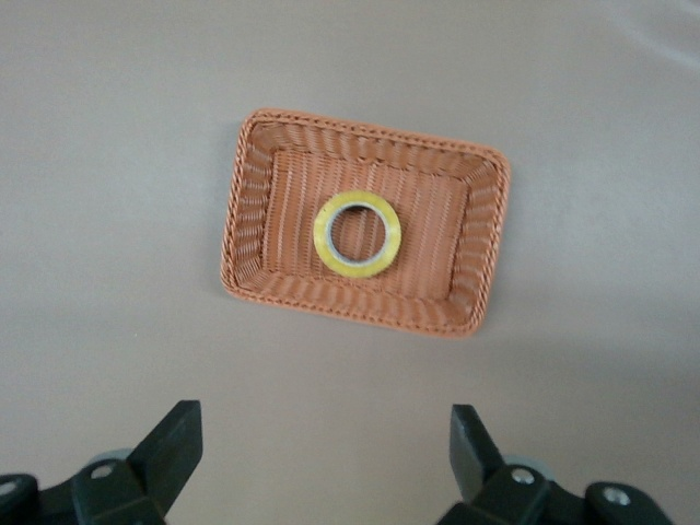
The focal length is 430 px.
[request] How far away is the tape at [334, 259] from the hand's fingertips? (Unit: centimeters)
[reply] About 41.0 centimeters straight-line.
